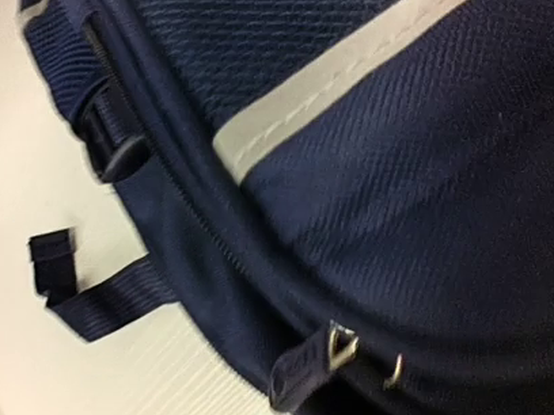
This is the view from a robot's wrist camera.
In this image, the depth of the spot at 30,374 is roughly 23.5 cm.
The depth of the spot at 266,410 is 18.1 cm.
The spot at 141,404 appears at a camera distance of 20.3 cm.
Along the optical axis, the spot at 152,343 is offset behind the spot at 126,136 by 5.4 cm.
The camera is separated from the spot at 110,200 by 23.7 cm.
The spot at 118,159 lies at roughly 16.0 cm from the camera.
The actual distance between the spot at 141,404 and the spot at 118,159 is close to 12.1 cm.
